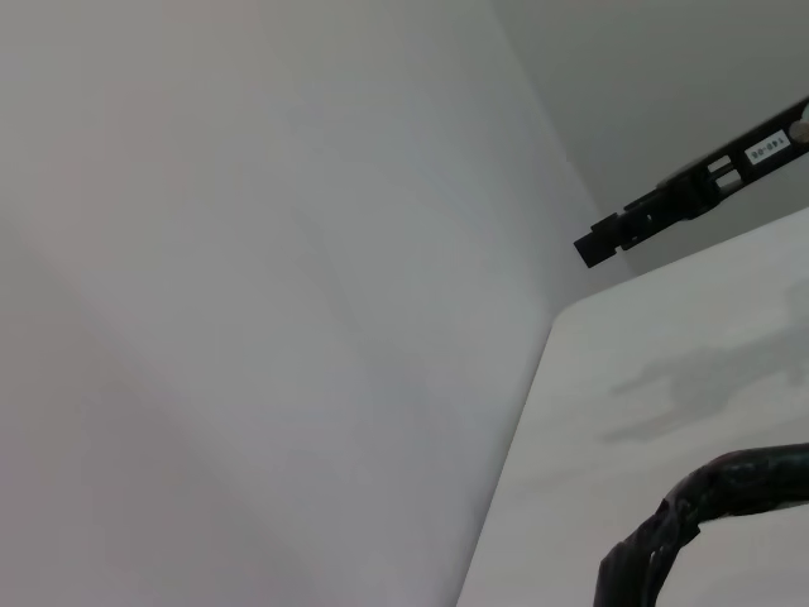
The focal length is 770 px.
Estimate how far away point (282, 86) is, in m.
0.510
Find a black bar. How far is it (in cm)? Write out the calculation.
Position in the image: (689, 190)
Endpoints: (687, 165), (713, 207)
Apparent size = √((713 − 687)² + (207 − 165)²) = 49 px
Real size ≈ 2.9 cm
Depth = focal length × real size / apparent size = 770 × 2.9 / 49 = 45.6 cm
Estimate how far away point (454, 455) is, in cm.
55.4
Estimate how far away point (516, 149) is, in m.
0.874
